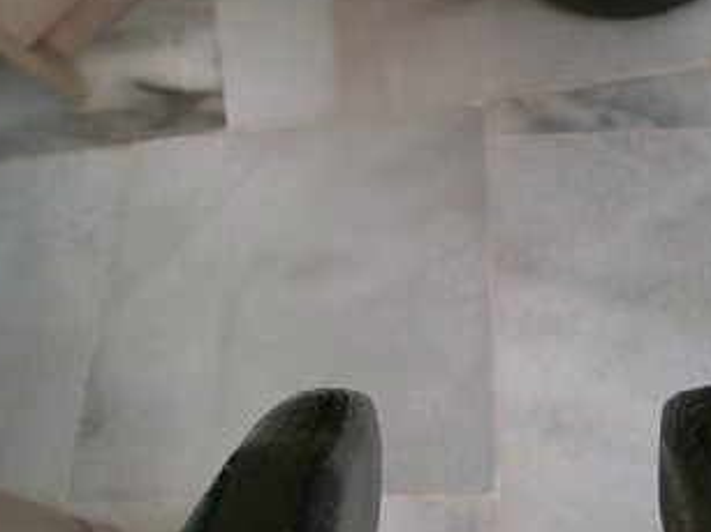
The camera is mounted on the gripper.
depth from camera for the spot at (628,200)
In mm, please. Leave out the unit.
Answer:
729
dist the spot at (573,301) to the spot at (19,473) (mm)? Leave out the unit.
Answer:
512
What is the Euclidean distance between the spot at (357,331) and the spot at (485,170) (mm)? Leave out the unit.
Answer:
170
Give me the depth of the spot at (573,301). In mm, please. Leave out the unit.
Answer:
720
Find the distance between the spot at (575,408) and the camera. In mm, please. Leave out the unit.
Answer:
695
